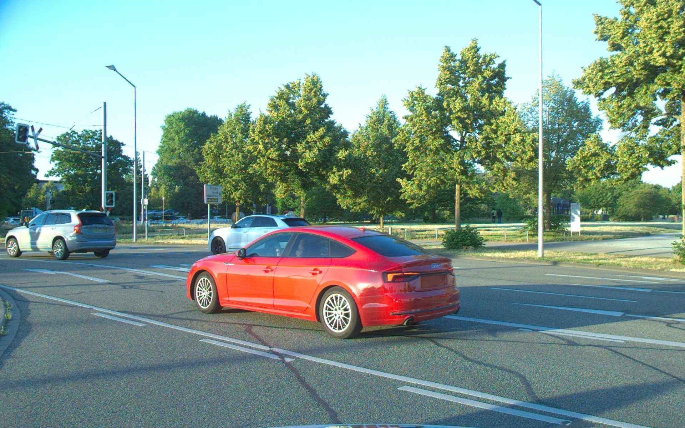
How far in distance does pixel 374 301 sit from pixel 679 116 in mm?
17557

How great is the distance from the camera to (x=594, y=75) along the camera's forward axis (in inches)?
798

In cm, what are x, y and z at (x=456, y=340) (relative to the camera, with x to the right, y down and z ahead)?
(135, 154, 716)

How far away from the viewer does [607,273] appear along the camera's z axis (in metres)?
17.2

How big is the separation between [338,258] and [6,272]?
12696 millimetres

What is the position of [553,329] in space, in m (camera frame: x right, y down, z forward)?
(2.93, 1.62, 8.19)

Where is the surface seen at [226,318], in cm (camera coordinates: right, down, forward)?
(-184, 156, 871)

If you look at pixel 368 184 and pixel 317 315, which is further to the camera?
pixel 368 184

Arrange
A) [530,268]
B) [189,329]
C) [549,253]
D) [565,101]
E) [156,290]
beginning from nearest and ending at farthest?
[189,329] < [156,290] < [530,268] < [549,253] < [565,101]

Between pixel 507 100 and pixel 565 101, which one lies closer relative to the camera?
pixel 507 100

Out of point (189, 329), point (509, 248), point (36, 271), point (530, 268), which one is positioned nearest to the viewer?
point (189, 329)

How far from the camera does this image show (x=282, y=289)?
8031 millimetres

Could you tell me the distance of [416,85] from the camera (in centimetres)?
2517

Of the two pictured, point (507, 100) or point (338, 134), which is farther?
point (338, 134)

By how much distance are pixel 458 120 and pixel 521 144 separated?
112 inches

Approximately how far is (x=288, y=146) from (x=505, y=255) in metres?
15.0

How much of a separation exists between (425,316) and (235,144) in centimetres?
3887

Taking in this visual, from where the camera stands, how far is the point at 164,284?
13087 millimetres

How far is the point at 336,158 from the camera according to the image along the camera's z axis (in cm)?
3229

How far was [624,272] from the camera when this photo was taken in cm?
1770

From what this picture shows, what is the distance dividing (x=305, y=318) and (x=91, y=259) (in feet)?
52.9

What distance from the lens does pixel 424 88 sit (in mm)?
25157

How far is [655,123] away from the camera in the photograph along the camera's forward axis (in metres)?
20.4
